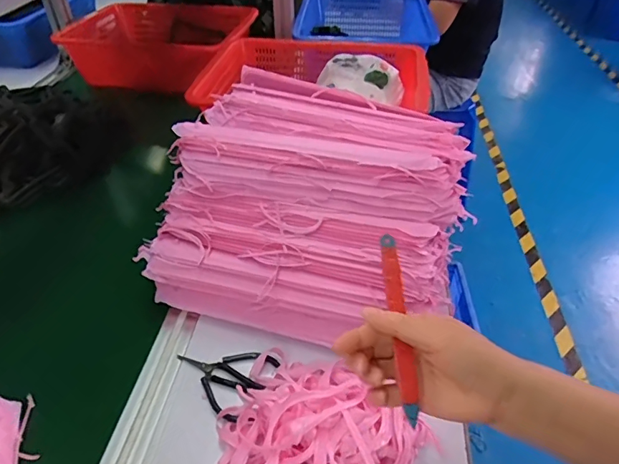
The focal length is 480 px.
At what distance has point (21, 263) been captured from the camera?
72.0 centimetres

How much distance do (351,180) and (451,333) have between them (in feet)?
0.723

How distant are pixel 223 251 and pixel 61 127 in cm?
50.4

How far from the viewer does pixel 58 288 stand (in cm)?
74.7

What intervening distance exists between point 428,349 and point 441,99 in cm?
138.5

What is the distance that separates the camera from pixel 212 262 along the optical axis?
53.4 centimetres

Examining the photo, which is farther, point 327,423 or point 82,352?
point 82,352

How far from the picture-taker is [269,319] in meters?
0.523

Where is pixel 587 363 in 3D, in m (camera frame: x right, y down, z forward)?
(0.795, 0.375, 1.357)

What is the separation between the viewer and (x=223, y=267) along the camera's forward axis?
53.1 cm

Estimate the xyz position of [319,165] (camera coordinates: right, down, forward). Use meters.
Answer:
(0.012, -0.074, 0.528)

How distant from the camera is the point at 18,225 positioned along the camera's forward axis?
72.7 cm

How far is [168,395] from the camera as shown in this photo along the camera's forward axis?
1.609 feet

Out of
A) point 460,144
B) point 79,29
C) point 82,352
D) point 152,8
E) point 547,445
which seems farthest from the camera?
point 152,8

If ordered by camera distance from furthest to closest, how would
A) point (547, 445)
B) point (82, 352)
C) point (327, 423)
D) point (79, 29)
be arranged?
1. point (79, 29)
2. point (82, 352)
3. point (327, 423)
4. point (547, 445)

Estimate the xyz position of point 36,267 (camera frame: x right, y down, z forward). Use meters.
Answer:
(-0.422, 0.055, 0.735)

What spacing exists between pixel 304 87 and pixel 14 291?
0.522 metres

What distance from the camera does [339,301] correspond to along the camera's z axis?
49.9 centimetres

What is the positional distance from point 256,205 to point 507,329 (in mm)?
1142

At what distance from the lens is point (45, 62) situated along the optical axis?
1.126 metres

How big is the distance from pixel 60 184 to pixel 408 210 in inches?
23.03

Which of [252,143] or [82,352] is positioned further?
[82,352]

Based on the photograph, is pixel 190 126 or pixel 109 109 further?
pixel 109 109
